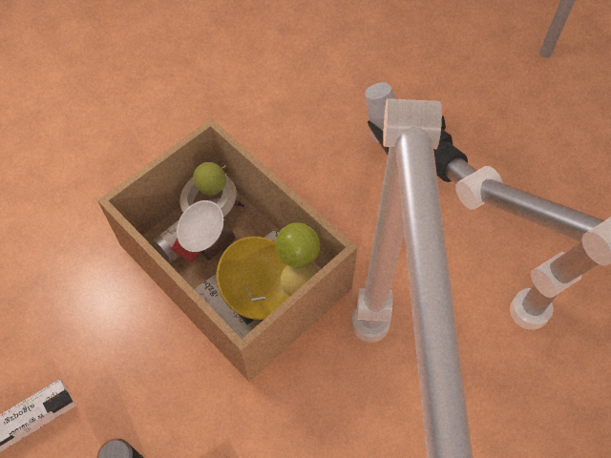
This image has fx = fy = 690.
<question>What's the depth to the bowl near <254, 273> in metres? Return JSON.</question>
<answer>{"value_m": 1.27}</answer>
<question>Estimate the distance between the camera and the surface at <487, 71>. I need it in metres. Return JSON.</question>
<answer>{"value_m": 1.57}</answer>
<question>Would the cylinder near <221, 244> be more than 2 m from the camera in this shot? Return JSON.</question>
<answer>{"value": false}</answer>
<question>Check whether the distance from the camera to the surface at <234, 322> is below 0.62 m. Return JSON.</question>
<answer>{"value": false}</answer>
